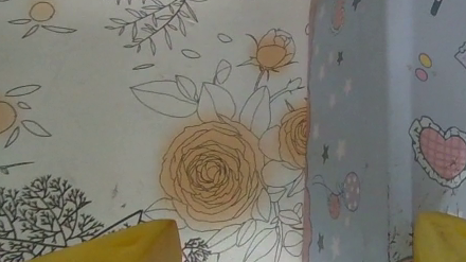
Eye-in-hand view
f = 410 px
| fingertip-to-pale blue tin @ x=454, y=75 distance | 6 cm |
